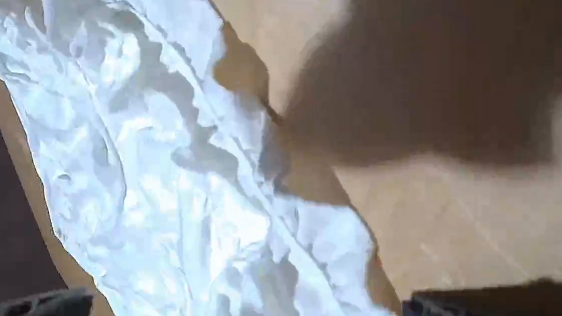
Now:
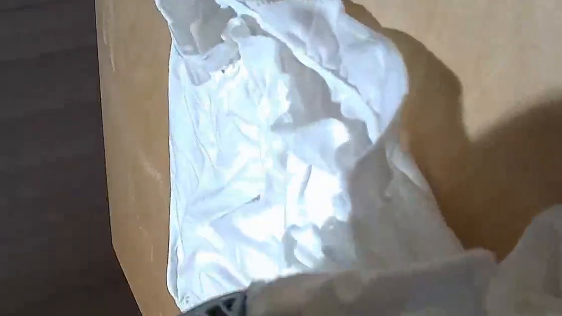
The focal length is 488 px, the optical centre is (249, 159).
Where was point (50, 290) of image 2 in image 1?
out of view
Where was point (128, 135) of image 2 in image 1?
[10, 129]
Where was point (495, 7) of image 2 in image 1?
out of view
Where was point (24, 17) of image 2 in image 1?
out of view
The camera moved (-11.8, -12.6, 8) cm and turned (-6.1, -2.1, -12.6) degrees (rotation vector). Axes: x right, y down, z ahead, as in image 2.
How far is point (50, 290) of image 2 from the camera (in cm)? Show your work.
Match in image 1: out of view, so can't triangulate
Depth by eye: about 203.7 cm
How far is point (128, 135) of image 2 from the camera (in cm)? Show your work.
Match in image 1: (10, 129)
Lens distortion: too large to triangulate
Depth by eye: about 46.5 cm
